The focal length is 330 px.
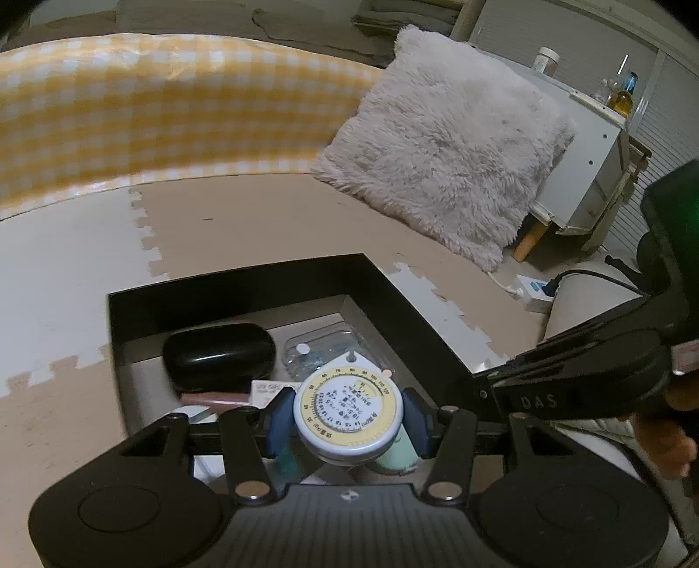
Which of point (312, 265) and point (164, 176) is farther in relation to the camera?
point (164, 176)

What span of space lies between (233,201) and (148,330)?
0.899 feet

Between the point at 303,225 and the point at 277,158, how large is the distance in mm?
196

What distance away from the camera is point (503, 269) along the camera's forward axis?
1.800ft

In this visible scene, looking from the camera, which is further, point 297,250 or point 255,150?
point 255,150

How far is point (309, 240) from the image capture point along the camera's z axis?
394mm

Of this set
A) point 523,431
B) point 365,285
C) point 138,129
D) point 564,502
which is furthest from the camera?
point 138,129

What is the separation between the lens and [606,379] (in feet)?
0.289

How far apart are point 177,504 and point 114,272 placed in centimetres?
29.5

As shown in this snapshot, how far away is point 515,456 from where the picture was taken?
0.071m

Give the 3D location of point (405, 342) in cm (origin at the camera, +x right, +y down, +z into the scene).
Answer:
(4.4, 1.9, 24.9)

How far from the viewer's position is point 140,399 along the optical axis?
18.5 centimetres

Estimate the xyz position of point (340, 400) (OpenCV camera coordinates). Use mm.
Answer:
(-3, 35, 135)

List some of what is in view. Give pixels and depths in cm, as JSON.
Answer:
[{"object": "round tape measure", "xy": [347, 411], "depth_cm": 13.2}]

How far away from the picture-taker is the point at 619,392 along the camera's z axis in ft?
0.276

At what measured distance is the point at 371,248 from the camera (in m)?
0.428

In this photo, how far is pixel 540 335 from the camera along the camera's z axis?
42.0 cm

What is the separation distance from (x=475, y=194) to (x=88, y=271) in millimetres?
520
